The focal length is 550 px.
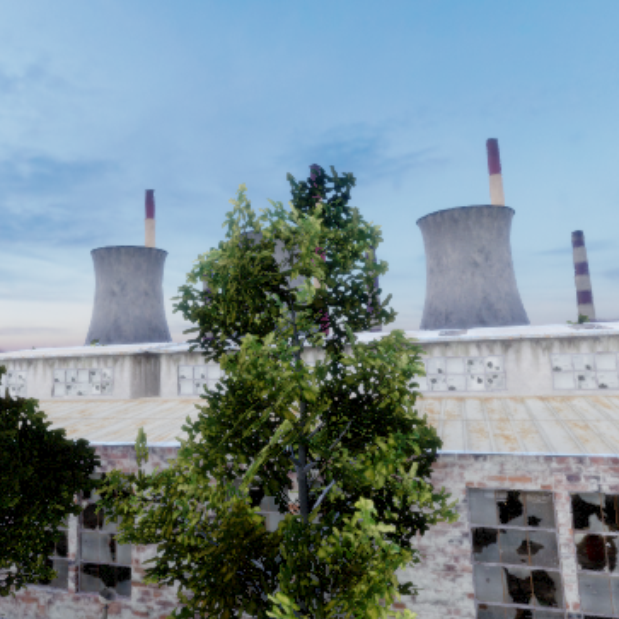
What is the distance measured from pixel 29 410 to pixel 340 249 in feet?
23.2

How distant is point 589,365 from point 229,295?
66.0 m

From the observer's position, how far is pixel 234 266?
773 cm

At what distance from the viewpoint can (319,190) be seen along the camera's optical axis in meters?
8.44

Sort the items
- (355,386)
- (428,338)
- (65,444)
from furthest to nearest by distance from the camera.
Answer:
1. (428,338)
2. (65,444)
3. (355,386)

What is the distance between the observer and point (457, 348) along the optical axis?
34.0 meters

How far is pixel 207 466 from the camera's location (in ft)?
25.7

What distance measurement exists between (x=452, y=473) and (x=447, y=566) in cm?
196

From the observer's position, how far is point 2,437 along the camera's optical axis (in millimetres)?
9673

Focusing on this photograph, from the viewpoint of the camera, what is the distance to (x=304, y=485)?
8.51 meters

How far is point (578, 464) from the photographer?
11703 mm

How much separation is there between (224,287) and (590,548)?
1793 centimetres

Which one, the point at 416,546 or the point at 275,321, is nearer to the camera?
the point at 275,321

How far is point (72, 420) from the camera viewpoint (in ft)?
58.2

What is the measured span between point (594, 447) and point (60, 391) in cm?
5392

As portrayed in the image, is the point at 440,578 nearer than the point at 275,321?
No

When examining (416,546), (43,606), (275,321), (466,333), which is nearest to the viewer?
(275,321)

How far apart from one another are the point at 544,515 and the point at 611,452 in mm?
13084

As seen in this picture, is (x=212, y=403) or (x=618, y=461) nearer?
(x=212, y=403)

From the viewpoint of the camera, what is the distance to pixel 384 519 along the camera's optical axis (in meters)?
8.47

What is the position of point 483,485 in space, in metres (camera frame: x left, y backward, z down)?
(-3.63, -12.12, 3.73)

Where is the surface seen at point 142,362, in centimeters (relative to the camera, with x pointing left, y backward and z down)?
(1305, -4140, 411)

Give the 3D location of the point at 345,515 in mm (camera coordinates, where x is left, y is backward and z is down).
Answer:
(-425, -7276, 2682)
